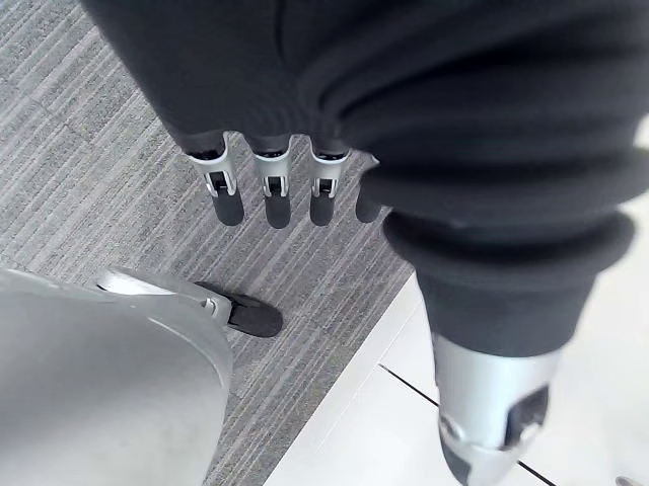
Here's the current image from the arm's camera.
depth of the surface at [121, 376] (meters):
0.122
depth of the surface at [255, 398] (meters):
0.588
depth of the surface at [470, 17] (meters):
0.048
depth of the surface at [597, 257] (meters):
0.062
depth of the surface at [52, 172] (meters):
0.479
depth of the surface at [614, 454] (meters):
0.230
